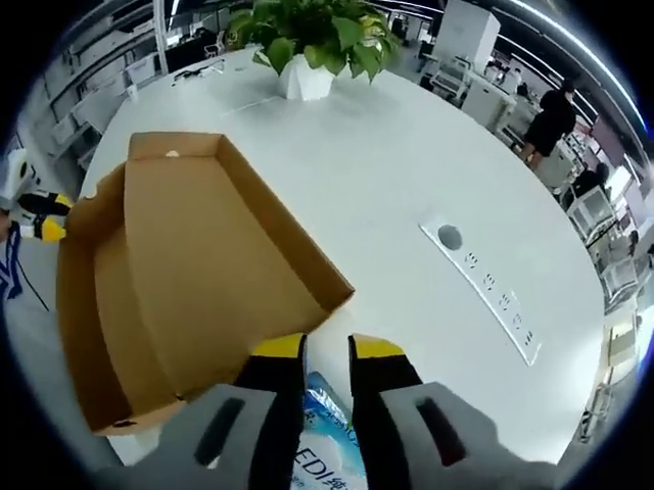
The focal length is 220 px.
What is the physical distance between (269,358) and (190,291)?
9.7cm

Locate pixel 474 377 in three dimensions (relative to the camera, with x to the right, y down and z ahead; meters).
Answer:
(0.172, 0.159, 0.169)

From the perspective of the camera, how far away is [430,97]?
1.897 ft

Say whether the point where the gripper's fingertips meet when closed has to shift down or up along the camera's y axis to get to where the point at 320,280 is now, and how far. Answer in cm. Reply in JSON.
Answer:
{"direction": "up", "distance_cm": 2.1}

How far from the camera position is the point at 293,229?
201mm

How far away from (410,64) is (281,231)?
4727 millimetres

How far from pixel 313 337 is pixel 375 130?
0.386 m

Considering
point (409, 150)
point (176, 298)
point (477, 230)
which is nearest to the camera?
point (176, 298)

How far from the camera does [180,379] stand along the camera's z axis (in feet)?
0.289

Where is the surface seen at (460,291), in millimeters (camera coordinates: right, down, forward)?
(164, 62, 226)

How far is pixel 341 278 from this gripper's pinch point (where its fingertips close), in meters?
0.054

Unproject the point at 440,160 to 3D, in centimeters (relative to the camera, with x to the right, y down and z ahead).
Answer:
(22.1, -15.8, 35.8)

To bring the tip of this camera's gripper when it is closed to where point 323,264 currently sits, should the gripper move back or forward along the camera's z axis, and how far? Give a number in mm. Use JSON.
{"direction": "forward", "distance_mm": 57}

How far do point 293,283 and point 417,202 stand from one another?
0.691 ft

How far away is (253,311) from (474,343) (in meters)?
0.245

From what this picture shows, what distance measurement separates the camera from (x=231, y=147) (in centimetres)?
25.7

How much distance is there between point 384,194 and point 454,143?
0.983 ft

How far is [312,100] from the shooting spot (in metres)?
0.439

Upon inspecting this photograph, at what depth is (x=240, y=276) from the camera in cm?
17.3

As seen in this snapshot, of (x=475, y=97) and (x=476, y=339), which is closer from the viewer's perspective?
(x=476, y=339)

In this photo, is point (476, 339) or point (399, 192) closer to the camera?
point (476, 339)

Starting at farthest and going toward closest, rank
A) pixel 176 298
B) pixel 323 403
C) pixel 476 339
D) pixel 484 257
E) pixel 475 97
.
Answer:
pixel 475 97, pixel 484 257, pixel 476 339, pixel 323 403, pixel 176 298

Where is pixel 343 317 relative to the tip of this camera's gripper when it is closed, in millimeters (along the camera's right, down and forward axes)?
(5, 21, 76)

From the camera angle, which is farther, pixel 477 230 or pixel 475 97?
pixel 475 97

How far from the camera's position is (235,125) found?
0.366 meters

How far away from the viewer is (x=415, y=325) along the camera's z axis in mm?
203

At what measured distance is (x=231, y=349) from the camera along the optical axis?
123 millimetres
